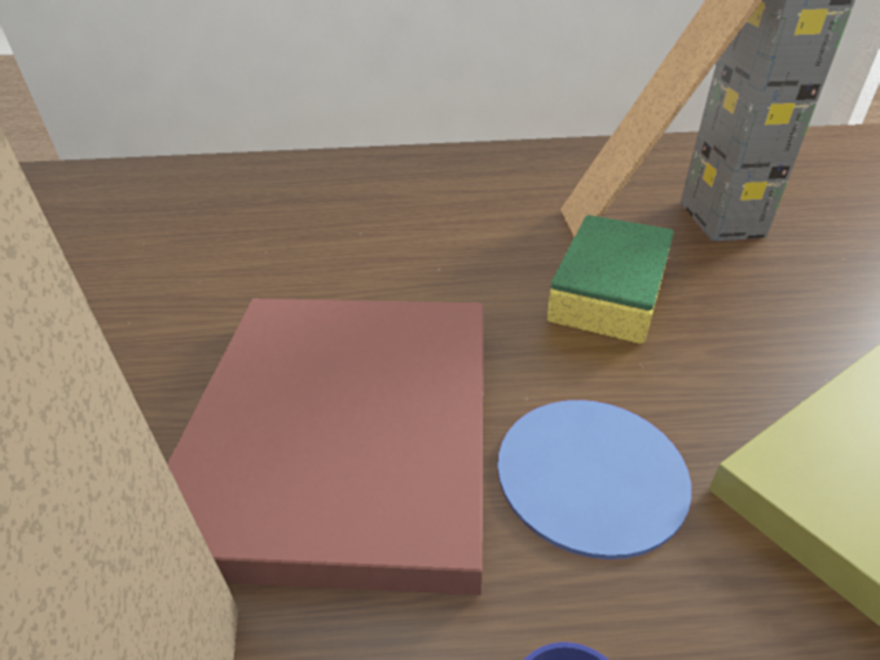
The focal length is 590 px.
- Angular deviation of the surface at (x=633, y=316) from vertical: 3°
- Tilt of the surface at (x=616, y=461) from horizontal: 0°
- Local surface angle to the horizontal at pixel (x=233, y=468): 0°
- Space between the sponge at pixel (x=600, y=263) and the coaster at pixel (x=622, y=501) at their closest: 6.3cm
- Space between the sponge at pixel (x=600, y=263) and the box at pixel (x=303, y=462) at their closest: 4.4cm
